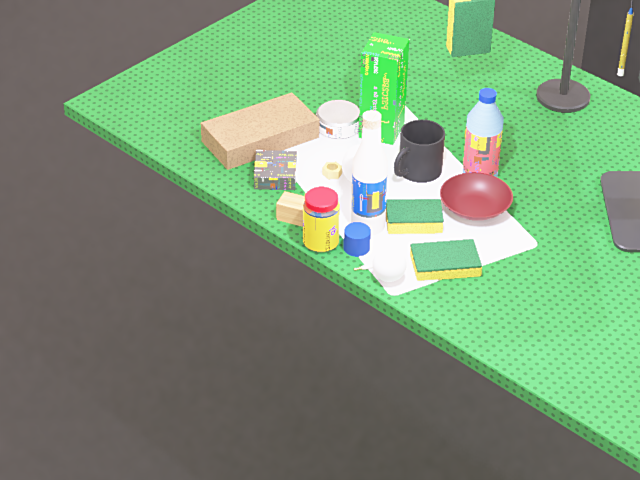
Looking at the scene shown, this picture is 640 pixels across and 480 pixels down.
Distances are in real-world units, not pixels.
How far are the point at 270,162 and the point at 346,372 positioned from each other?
2.990 ft

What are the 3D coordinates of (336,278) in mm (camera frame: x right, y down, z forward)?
(28, 65, 2576)

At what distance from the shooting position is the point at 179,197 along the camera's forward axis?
4.020 meters

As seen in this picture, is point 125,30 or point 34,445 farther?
point 125,30

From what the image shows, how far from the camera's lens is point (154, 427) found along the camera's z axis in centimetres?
339.2

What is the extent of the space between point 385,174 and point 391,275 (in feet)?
0.582

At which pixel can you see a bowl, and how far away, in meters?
(476, 196), 2.719 meters

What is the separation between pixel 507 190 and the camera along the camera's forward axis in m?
2.698

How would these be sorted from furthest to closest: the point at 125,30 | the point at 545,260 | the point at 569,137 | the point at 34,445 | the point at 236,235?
the point at 125,30
the point at 236,235
the point at 34,445
the point at 569,137
the point at 545,260

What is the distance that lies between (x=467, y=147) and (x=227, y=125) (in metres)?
0.442

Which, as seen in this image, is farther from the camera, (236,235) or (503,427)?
(236,235)

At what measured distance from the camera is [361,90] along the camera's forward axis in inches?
109.65

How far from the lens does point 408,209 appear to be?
8.681 feet

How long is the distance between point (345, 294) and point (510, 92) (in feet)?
3.018

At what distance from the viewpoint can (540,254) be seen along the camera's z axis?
2606 mm

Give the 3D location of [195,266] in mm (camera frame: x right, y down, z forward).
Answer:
(-309, 66, 3809)

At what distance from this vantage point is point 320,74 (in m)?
3.017

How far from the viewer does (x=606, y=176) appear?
2.758 m
